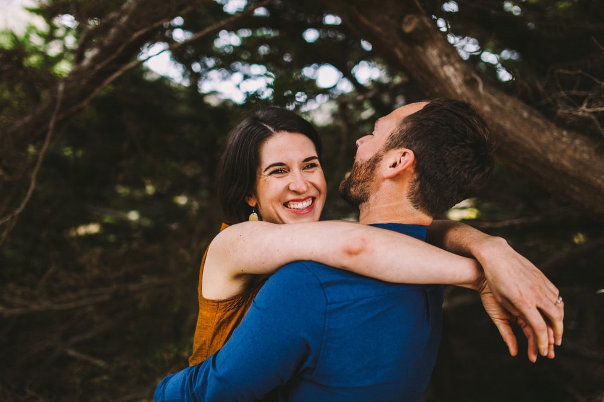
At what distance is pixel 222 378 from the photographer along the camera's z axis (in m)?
1.46

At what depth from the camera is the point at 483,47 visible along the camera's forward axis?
2910 millimetres

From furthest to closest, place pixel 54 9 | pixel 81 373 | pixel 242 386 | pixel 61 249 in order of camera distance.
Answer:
pixel 61 249
pixel 81 373
pixel 54 9
pixel 242 386

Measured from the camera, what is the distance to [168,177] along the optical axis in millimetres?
4852

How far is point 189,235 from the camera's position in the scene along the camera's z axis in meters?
4.58

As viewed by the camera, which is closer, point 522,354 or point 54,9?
point 54,9

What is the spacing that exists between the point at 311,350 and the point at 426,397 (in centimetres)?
371

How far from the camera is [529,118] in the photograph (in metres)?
2.54

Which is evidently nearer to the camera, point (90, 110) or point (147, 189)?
point (90, 110)

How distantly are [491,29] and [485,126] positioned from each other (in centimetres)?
215

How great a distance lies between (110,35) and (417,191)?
293 centimetres

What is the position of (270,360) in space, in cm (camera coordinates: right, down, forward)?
(-11, 54, 141)

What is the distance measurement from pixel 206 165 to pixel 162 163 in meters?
0.51

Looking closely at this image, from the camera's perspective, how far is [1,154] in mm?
3365

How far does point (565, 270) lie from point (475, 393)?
1.96 meters

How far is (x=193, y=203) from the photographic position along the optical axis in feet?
16.8

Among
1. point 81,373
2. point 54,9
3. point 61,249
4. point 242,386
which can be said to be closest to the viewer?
point 242,386

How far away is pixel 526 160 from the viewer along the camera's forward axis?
254 centimetres

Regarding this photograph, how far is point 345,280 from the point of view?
1.45 metres

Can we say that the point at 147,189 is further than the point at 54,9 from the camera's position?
Yes

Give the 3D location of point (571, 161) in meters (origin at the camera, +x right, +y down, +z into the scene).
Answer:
(1.58, -0.23, 2.43)

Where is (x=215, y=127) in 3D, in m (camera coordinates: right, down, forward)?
(-0.91, -0.78, 4.36)

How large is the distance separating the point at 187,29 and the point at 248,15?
0.71 m
